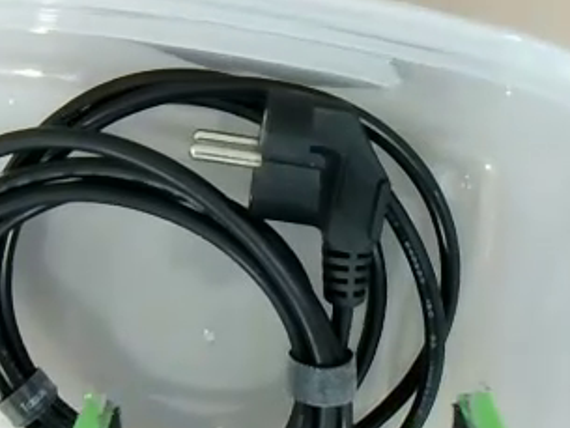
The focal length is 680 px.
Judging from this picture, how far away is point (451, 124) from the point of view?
22.5cm

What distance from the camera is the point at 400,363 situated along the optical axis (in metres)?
0.235

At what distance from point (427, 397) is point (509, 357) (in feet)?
0.149

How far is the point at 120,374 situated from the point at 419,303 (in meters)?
0.113

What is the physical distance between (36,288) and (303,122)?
0.125 m

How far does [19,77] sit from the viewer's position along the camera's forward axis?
0.222 meters

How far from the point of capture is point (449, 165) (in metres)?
0.224

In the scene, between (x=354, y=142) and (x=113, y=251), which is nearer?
(x=354, y=142)

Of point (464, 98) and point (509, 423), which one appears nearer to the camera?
point (464, 98)

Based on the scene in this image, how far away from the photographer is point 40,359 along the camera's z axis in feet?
0.802

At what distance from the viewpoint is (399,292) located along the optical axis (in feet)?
0.754

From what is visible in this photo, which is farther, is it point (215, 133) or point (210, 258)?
point (210, 258)

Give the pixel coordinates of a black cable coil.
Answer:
[163, 350]

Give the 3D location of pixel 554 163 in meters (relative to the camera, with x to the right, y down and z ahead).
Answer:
(0.095, -0.019, 0.228)

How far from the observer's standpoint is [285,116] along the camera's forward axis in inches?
7.06

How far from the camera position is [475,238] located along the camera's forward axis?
0.758 feet

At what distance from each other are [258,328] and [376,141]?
0.081 meters

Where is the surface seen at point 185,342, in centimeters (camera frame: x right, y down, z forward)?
(-3.6, 4.7, 24.2)
